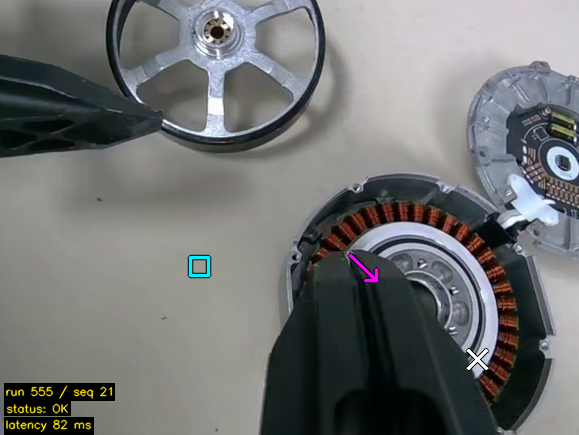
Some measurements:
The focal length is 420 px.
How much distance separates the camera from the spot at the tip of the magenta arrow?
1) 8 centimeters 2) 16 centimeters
1
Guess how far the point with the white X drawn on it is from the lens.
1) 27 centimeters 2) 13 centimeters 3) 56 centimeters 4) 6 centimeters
2
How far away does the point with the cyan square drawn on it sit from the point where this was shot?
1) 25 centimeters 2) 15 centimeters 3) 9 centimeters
2
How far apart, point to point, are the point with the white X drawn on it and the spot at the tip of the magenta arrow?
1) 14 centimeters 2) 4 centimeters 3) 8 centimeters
3
